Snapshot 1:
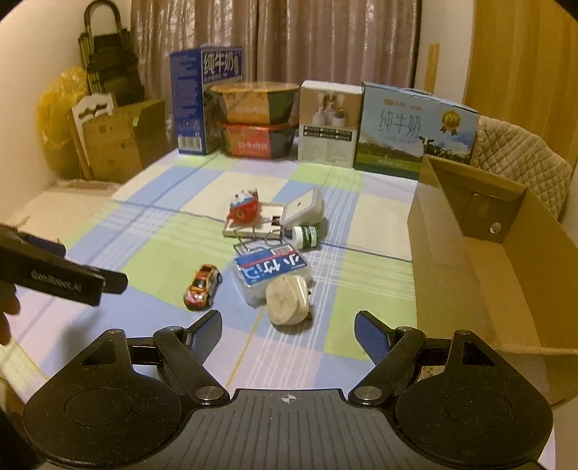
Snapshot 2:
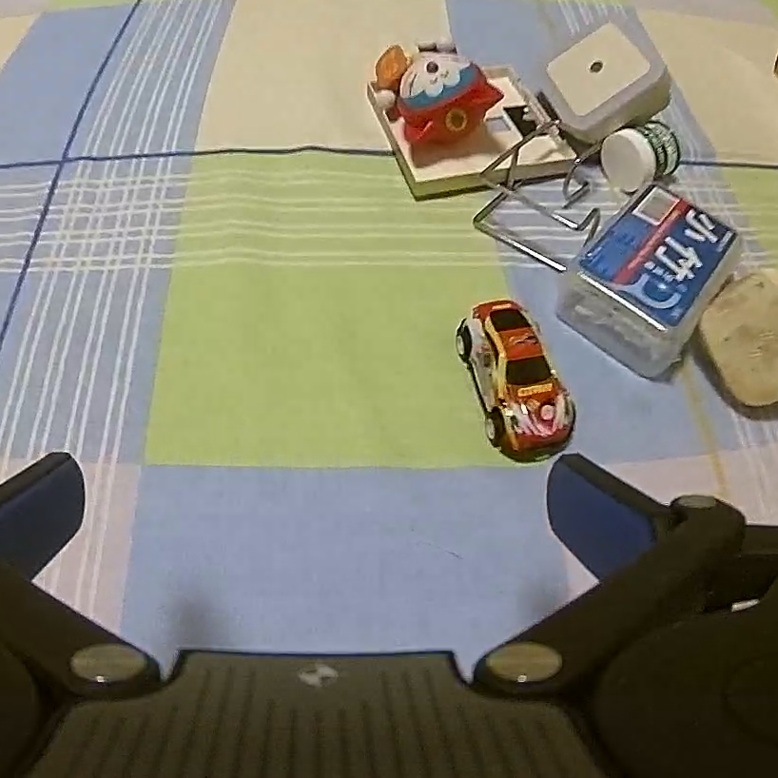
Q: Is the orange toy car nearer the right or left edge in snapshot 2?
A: right
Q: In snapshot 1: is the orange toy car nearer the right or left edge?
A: left
